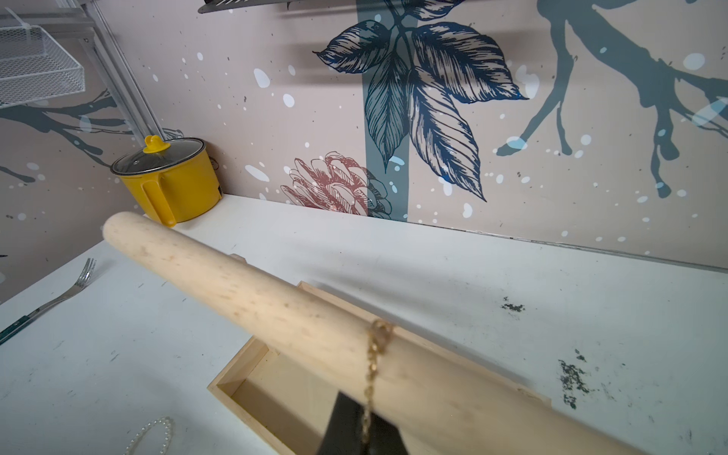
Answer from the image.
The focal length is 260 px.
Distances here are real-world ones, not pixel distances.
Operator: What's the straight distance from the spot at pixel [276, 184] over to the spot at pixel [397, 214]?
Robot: They're about 298mm apart.
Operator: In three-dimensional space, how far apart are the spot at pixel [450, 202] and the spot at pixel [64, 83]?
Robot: I'd say 704mm.
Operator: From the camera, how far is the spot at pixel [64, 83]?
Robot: Roughly 433mm.
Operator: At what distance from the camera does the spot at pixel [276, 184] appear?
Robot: About 611mm.
